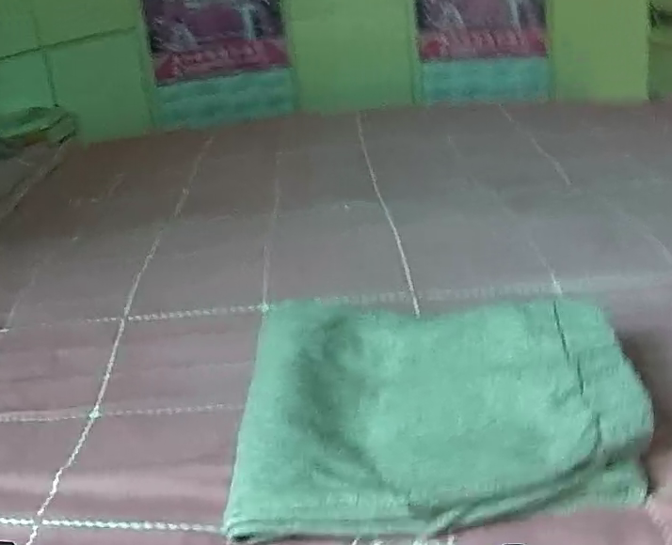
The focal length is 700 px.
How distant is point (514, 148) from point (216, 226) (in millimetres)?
519

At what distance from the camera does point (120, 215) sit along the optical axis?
1023 millimetres

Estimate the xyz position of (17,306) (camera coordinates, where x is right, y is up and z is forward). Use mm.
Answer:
(-379, -34, 777)

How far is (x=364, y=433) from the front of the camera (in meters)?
0.486

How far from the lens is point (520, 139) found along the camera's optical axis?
1.176 meters

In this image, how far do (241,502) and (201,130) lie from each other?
112.0cm

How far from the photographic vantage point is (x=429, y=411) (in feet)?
1.610

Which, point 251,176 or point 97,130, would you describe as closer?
point 251,176

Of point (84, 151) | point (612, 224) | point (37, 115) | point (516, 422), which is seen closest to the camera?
point (516, 422)

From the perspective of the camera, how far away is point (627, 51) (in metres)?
1.919

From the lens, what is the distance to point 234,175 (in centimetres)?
112.9

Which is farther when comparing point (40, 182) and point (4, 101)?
point (4, 101)

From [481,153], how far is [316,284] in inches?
19.50

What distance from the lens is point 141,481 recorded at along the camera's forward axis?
0.494 metres

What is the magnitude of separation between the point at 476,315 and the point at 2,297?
57.7 cm

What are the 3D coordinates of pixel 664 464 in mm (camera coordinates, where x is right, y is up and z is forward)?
(245, -132, 460)

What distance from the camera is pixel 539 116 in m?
1.306

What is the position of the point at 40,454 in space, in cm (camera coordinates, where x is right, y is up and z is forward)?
(-24.7, -14.9, 53.5)

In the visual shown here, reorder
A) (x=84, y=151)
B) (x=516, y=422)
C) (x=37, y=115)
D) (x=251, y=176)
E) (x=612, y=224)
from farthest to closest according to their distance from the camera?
1. (x=37, y=115)
2. (x=84, y=151)
3. (x=251, y=176)
4. (x=612, y=224)
5. (x=516, y=422)

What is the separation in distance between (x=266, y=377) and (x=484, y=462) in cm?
18.4

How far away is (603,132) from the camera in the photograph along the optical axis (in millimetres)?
1199

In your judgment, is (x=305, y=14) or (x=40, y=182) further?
(x=305, y=14)

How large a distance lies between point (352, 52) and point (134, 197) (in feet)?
3.334
